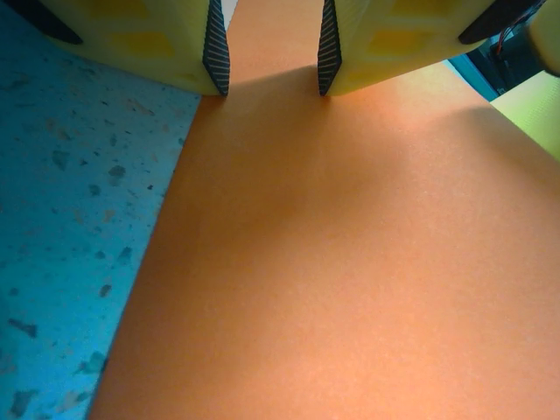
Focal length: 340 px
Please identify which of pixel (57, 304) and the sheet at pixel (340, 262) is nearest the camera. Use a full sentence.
Of the two, pixel (57, 304) and the sheet at pixel (340, 262), the one nearest the camera is pixel (57, 304).
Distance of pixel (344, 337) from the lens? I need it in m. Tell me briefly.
The camera depth at pixel (344, 337) is 0.069 m.
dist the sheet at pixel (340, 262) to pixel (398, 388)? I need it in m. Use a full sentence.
The direct distance between the sheet at pixel (340, 262) and pixel (398, 388) works out to 0.027 m.
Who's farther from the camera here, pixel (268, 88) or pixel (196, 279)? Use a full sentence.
From the camera's viewpoint, the farther of pixel (268, 88) and pixel (196, 279) is pixel (268, 88).
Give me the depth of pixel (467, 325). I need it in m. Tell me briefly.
The depth of pixel (467, 325) is 0.079 m.
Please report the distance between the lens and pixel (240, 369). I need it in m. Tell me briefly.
The camera depth at pixel (240, 369) is 0.060 m.
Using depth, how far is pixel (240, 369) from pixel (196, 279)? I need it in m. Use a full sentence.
Measured point to point, pixel (240, 369) and pixel (196, 279) are 0.018 m apart.
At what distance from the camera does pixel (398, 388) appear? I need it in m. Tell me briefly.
Pixel (398, 388) appears at a camera distance of 0.067 m.
